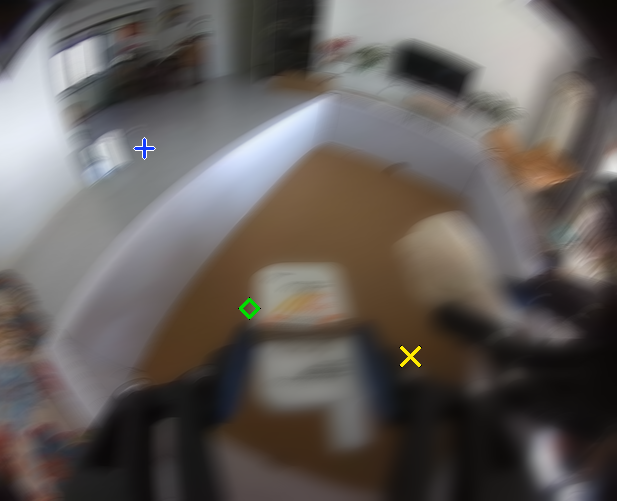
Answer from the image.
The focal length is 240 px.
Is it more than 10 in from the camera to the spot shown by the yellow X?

no

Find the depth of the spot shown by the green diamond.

8.1 in

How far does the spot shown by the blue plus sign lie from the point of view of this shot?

61.6 in

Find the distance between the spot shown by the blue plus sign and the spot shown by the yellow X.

91.7 in

